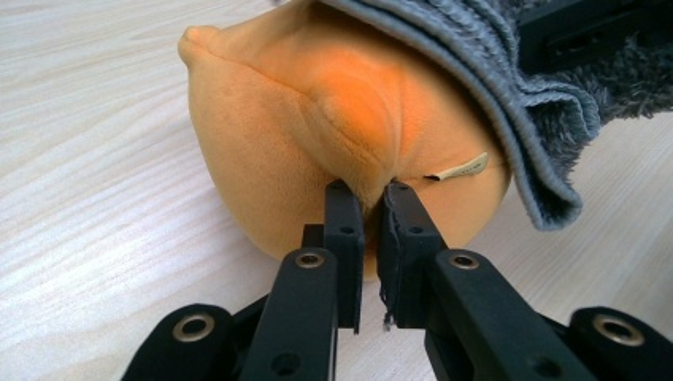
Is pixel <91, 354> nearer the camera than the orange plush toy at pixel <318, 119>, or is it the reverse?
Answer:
The orange plush toy at pixel <318, 119>.
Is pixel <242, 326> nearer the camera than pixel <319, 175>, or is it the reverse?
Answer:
Pixel <242, 326>.
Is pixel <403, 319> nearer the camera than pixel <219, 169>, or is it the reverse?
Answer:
Pixel <403, 319>.
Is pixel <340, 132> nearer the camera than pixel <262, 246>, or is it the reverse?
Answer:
Pixel <340, 132>.
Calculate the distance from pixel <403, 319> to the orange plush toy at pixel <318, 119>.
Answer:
About 5.4cm.
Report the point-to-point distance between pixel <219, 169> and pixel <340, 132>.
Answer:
About 4.4cm.
